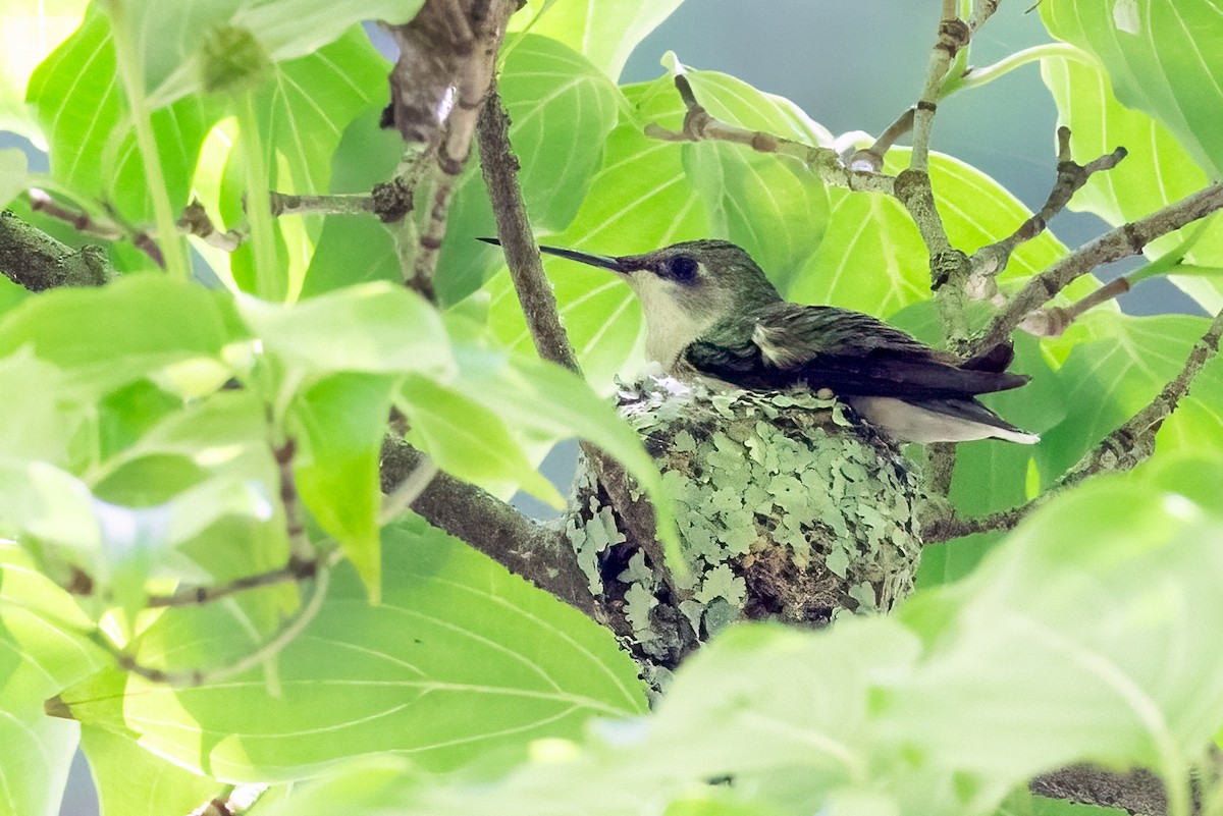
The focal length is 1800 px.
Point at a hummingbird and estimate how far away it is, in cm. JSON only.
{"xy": [805, 345], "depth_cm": 27.6}
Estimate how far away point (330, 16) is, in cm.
16.8
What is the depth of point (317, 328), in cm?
13.7
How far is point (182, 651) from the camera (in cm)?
20.4
